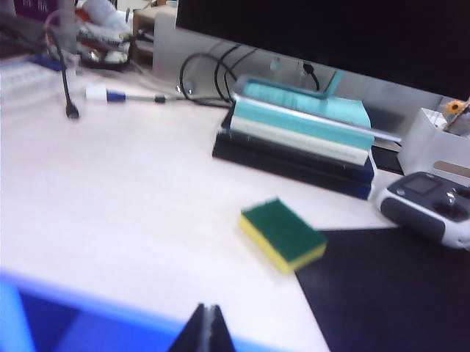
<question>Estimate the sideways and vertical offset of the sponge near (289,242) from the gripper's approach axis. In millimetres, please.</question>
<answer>Right: 68 mm, then down: 197 mm</answer>
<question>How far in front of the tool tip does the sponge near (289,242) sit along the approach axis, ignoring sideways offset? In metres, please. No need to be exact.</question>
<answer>0.26 m</answer>
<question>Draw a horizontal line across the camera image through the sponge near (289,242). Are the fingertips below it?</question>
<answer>Yes</answer>
